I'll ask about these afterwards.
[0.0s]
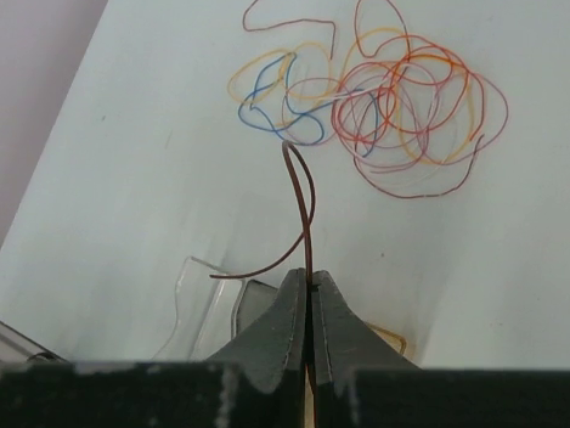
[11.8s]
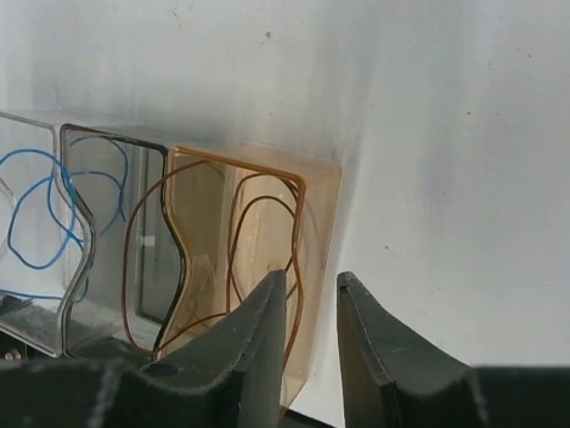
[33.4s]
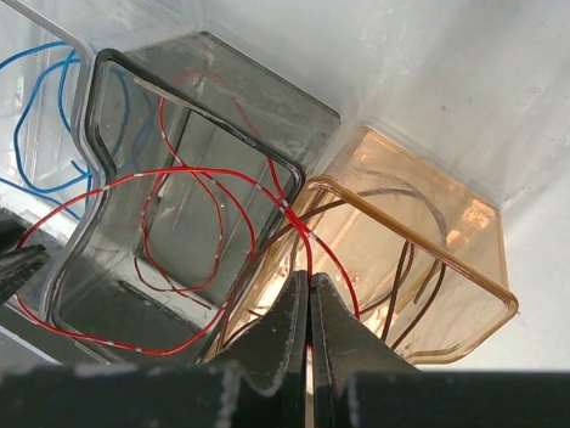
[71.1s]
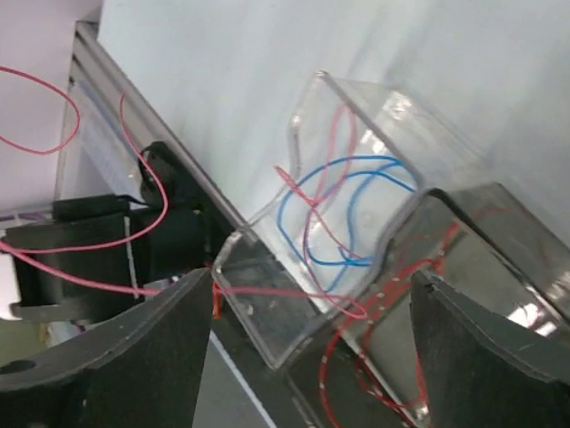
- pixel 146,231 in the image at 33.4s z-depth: 28.2 centimeters.
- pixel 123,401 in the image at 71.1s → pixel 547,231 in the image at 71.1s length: 20.6 centimeters.
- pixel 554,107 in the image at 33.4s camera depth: 17.5 centimeters.
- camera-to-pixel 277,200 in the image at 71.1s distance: 36.1 centimeters.
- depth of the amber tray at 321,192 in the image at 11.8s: 29.0 centimeters.
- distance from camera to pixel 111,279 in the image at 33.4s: 30.4 centimeters.
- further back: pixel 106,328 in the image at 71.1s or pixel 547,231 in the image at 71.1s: Pixel 547,231 in the image at 71.1s.
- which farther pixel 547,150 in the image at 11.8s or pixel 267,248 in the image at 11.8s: Pixel 267,248 in the image at 11.8s.
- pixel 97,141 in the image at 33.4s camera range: 19.0 centimeters.
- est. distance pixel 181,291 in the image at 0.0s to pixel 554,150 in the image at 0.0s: 42.8 centimeters.
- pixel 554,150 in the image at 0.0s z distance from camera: 42.6 centimeters.
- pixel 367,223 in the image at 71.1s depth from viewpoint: 29.9 centimeters.
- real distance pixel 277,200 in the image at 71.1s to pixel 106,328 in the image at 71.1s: 26.7 centimeters.
